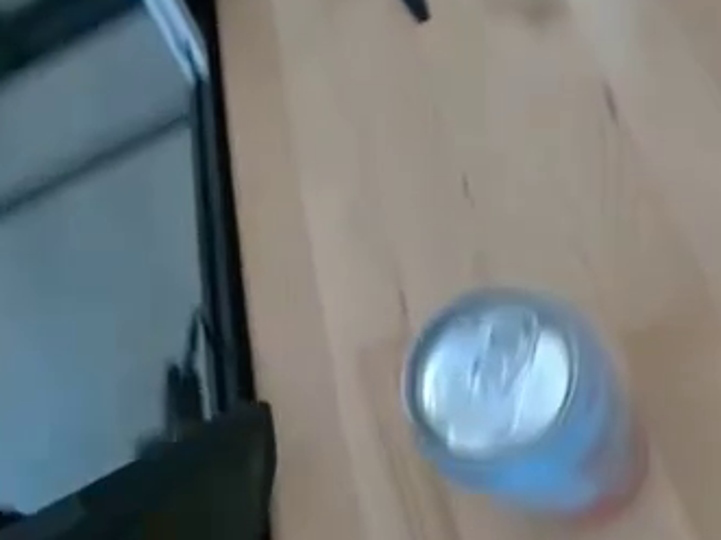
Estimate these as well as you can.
Query: what is distance of the point at (316,303) to the camera
[m] A rough figure will do.
Result: 0.40
Query: Depth to the point at (704,3), please. [m] A rough figure will do.
Result: 0.37
Query: Could you check if the point at (323,292) is closer to the camera than 0.25 meters? (yes/no)
Result: no
